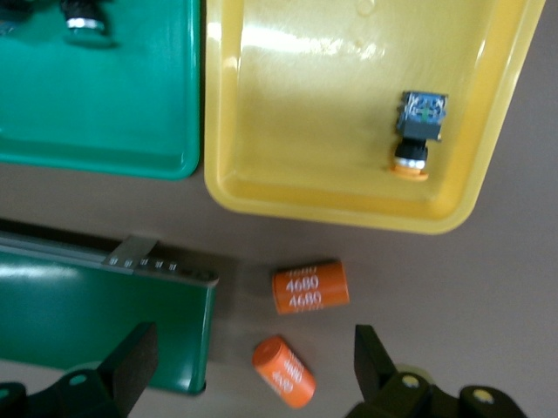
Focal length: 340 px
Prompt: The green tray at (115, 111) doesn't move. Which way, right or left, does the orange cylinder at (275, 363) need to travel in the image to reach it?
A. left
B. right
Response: A. left

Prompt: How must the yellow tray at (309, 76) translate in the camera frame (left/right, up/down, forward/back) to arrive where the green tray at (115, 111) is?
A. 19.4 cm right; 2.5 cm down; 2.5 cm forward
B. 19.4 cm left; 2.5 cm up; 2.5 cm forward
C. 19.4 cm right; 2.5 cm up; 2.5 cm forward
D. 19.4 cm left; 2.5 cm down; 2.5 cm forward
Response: D. 19.4 cm left; 2.5 cm down; 2.5 cm forward

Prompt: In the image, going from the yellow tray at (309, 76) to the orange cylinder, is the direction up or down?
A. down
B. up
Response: A. down

